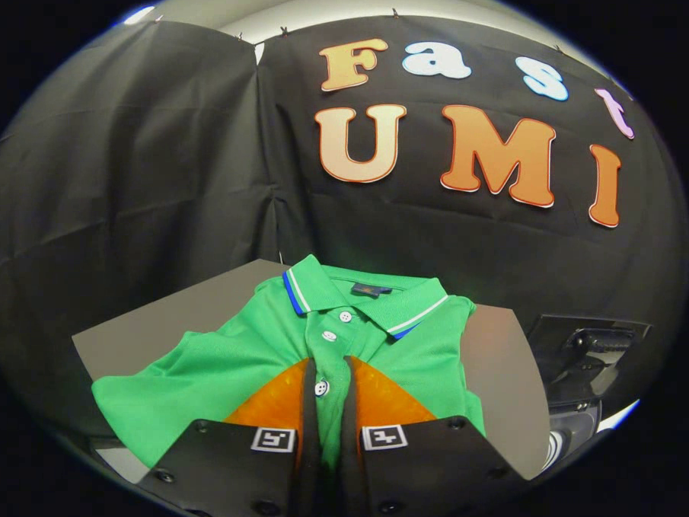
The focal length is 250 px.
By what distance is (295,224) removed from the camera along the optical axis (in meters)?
1.06

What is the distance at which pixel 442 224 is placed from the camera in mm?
767

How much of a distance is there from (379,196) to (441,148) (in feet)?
0.94

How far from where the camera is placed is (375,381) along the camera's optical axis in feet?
0.37

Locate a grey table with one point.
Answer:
[156, 322]

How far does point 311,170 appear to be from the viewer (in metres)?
0.92

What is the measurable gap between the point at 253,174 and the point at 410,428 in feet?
3.36

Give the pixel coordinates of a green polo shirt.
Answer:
(232,368)

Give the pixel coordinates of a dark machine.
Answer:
(586,352)

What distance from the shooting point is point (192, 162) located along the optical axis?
0.68m

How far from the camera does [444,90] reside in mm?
594

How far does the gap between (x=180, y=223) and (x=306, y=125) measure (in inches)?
25.16

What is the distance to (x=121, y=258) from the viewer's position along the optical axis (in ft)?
1.78

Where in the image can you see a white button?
(321, 388)

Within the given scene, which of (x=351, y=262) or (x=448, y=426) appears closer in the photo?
(x=448, y=426)

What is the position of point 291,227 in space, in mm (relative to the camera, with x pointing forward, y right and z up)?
(1049, -228, 155)

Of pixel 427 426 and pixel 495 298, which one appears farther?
pixel 495 298

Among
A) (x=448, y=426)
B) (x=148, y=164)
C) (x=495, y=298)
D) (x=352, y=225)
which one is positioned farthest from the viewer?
(x=352, y=225)

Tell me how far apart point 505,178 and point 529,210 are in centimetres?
13.6

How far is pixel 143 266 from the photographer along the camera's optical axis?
0.62 m

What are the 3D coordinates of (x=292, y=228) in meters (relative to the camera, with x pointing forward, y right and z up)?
(1.054, -0.222, 0.148)
